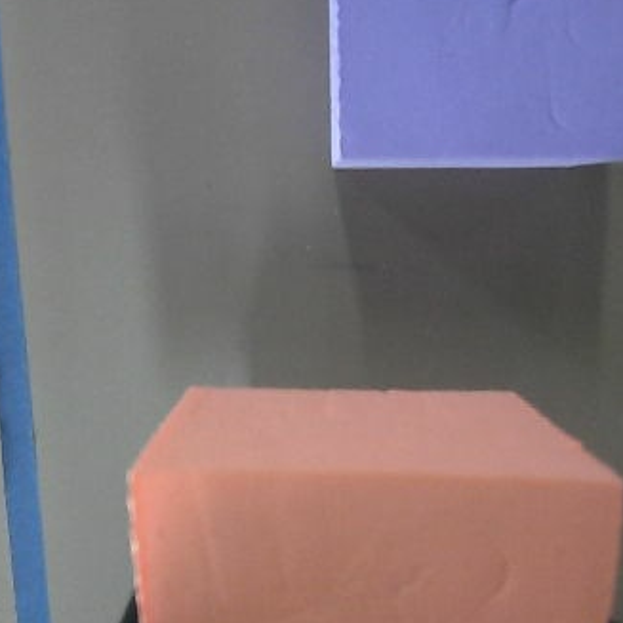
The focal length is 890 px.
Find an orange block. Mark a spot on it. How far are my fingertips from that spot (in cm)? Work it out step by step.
Where the fingertips would meet: at (355, 596), depth ~ 15.9 cm
Orange block: at (376, 572), depth ~ 11.3 cm
Forward = object depth - fingertip depth = 11.3 - 15.9 = -4.6 cm
Right of the fingertips ~ -0.1 cm
Down from the fingertips ~ -1.4 cm
Total distance = sqrt(forward**2 + right**2 + down**2) = sqrt((-4.6)**2 + (-0.1)**2 + (-1.4)**2) = 4.8 cm
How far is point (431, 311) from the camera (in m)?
0.239
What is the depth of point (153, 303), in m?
0.243
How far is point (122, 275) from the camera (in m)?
0.242
